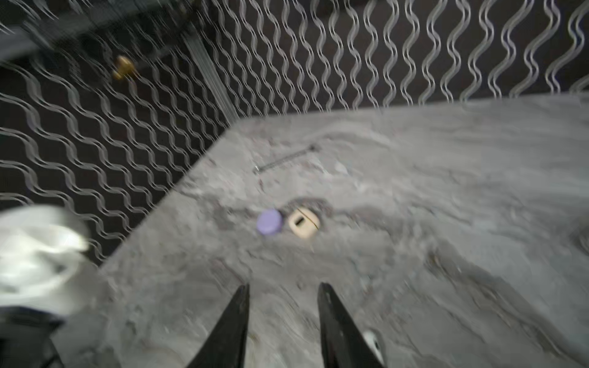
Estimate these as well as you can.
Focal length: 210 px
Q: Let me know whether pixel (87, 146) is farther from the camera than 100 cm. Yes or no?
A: No
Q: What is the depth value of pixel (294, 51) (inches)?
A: 23.3 in
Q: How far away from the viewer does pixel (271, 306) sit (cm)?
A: 29.7 cm
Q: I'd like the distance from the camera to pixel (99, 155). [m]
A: 0.509 m
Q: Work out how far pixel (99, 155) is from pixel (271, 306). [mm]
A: 536 mm
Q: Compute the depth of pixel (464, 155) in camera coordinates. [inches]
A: 14.3 in
